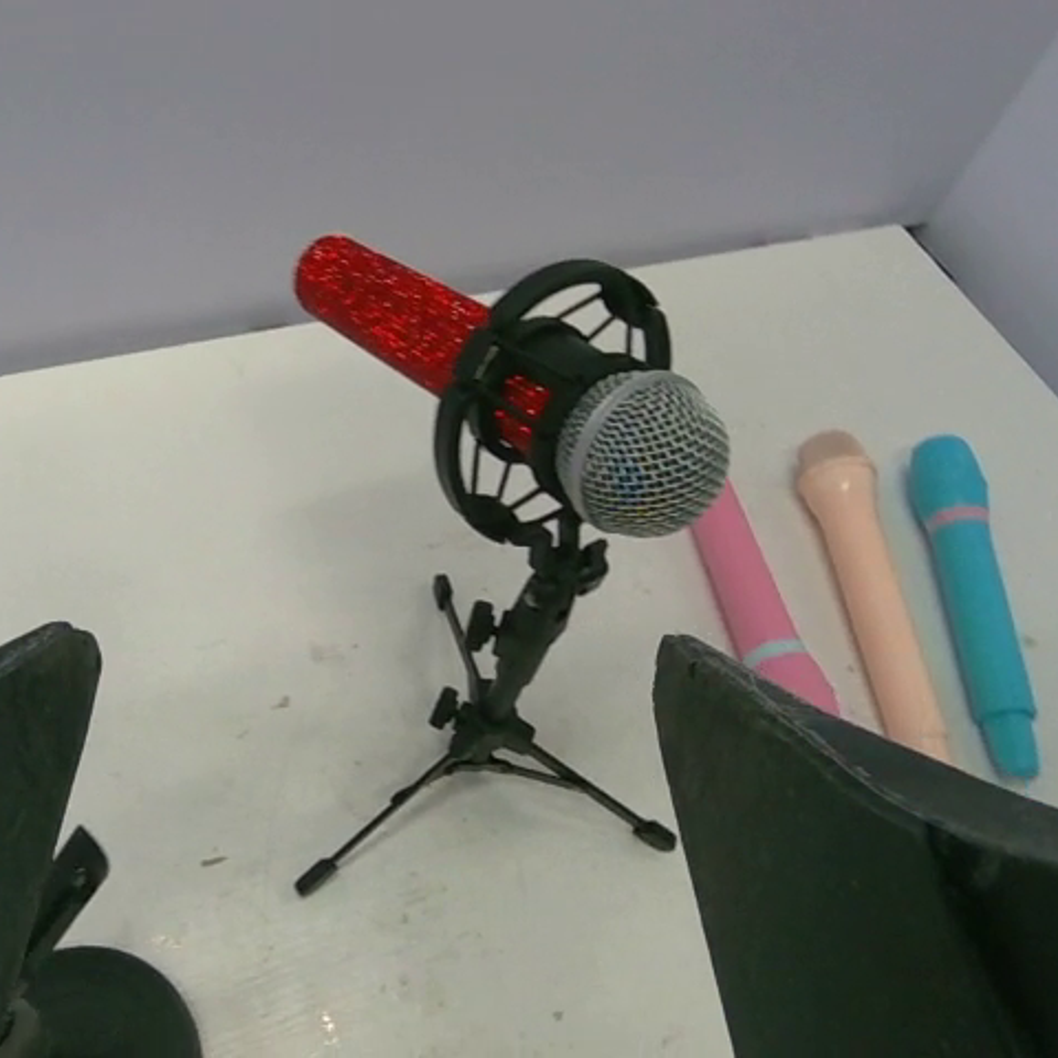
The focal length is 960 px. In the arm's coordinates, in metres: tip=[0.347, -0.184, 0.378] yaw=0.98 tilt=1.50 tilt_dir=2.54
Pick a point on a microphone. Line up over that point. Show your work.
Microphone: pixel (611, 428)
Where the gripper would land: (291, 1022)
Error right in the picture ≈ 0.073 m
Error up in the picture ≈ 0.113 m
Picture right, in the arm's axes = (cos(yaw), sin(yaw)) = (cos(0.98), sin(0.98)) = (0.557, 0.830)
Picture up, in the arm's axes = (-sin(yaw), cos(yaw)) = (-0.830, 0.557)
Move = error right × picture right + error up × picture up = 0.073 × (0.557, 0.830) + 0.113 × (-0.830, 0.557) = (-0.053, 0.124) m
New position = tip + move = (0.347, -0.184) + (-0.053, 0.124) = (0.294, -0.060) m
Distance to move = √((-0.053)² + 0.124²) = 0.135 m
Lined up before moving (within 0.02 m)? 0.135 ≥ 0.02, so no
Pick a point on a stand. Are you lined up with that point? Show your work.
Stand: pixel (481, 717)
Where the gripper would land: (291, 1022)
Error right in the picture ≈ 0.080 m
Error up in the picture ≈ 0.126 m
Picture right, in the arm's axes = (cos(yaw), sin(yaw)) = (cos(0.98), sin(0.98)) = (0.557, 0.830)
Picture up, in the arm's axes = (-sin(yaw), cos(yaw)) = (-0.830, 0.557)
Move = error right × picture right + error up × picture up = 0.080 × (0.557, 0.830) + 0.126 × (-0.830, 0.557) = (-0.060, 0.137) m
New position = tip + move = (0.347, -0.184) + (-0.060, 0.137) = (0.287, -0.047) m
Distance to move = √((-0.060)² + 0.137²) = 0.150 m
Lined up (within 0.02 m)? 0.150 ≥ 0.02, so no
